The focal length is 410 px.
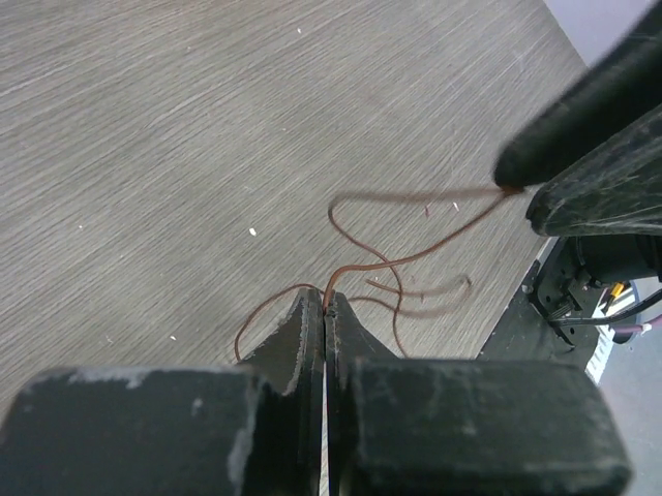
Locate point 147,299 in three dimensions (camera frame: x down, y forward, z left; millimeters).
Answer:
(27, 223, 102)

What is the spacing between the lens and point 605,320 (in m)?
0.347

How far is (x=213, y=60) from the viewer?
27.6cm

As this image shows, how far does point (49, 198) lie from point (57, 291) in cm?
5.0

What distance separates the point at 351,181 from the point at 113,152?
159 millimetres

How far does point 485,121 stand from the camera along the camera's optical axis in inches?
15.77

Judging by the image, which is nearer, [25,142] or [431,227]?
[25,142]

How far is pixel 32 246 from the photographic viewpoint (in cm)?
20.4

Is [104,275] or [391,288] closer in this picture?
[104,275]

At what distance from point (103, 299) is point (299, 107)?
0.184 metres

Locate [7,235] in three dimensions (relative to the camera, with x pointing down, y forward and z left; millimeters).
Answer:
(-8, 200, 162)

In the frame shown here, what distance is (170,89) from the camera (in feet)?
0.842

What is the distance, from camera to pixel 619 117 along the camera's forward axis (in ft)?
0.350

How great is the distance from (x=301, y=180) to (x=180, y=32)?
12.6 cm

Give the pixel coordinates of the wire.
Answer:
(416, 256)

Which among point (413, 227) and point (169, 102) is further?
point (413, 227)

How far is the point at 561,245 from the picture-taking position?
400 mm

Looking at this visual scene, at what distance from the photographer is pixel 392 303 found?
0.298 meters
